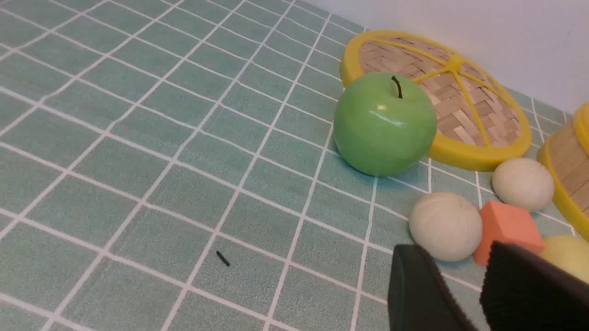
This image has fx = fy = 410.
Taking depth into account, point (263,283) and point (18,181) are 15 centimeters apart.
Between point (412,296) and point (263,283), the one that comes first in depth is point (412,296).
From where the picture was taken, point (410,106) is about 30 centimeters away.
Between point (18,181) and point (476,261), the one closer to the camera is point (18,181).
